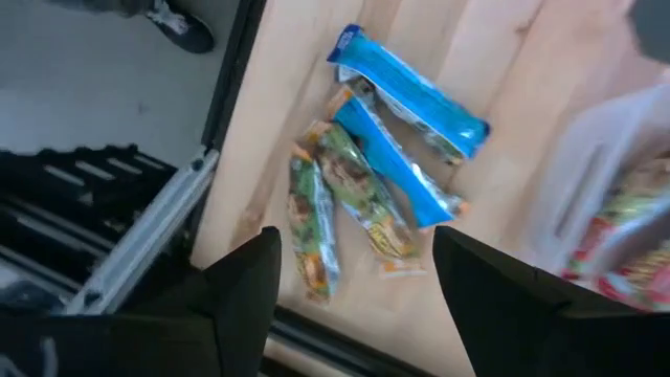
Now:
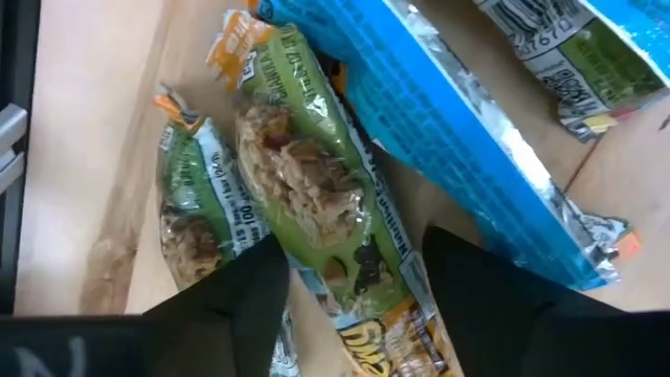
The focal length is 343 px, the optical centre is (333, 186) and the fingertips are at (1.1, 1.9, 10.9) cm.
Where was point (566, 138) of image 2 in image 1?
[445, 165]
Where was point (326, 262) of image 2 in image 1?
[358, 202]
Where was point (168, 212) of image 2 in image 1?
[293, 193]
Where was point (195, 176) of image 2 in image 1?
[303, 179]
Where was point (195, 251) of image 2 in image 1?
[300, 210]
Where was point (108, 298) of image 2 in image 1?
[245, 240]
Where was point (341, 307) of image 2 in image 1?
[365, 218]
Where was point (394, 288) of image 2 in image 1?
[385, 211]
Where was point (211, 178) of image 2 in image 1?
[313, 180]
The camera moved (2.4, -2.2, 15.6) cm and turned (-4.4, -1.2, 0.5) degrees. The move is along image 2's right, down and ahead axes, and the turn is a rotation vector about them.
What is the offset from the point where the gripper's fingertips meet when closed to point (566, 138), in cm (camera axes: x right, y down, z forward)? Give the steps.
Same point in image 1: (445, 165)
Lens distortion: small
With the camera's turn undone = (445, 165) rotated by (4.4, 1.2, -0.5) degrees = (454, 137)
Disparity in x = 454 - 566 = -112 px
Pixels from centre = 454 - 333 = 121 px
Depth = (focal length × move right - pixels from centre × move ahead) / disparity = (343 × 2.4 - 121 × 15.6) / (-112) = (823.2 - 1887.6) / (-112) = -1064.4 / (-112) = 9.5 cm
Right of the camera = (x - centre x) × depth / focal length = (566 - 333) × 9.5 / 343 = 6.5 cm
Down from the camera = (y - centre y) × depth / focal length = (138 - 186) × 9.5 / 343 = -1.3 cm
From the fingertips = (right, down, depth) - fingertips = (6.5, -1.3, 9.5) - (1.1, 1.9, 10.9) = (5.4, -3.2, -1.4) cm
Would the fingertips close on that exact spot? no
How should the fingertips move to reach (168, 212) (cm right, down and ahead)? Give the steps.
Same point in image 1: (293, 193)
Lens distortion: small
With the camera's turn undone = (293, 193) rotated by (4.4, 1.2, -0.5) degrees = (300, 167)
Disparity in x = 300 - 168 = 132 px
Pixels from centre = 300 - 333 = -33 px
Depth = (focal length × move right - pixels from centre × move ahead) / disparity = (343 × 2.4 - (-33) × 15.6) / 132 = (823.2 - (-514.8)) / 132 = 1338 / 132 = 10.1 cm
Right of the camera = (x - centre x) × depth / focal length = (168 - 333) × 10.1 / 343 = -4.9 cm
Down from the camera = (y - centre y) × depth / focal length = (212 - 186) × 10.1 / 343 = 0.8 cm
From the fingertips = (right, down, depth) - fingertips = (-4.9, 0.8, 10.1) - (1.1, 1.9, 10.9) = (-6.0, -1.1, -0.8) cm
Would the fingertips close on that exact spot? no
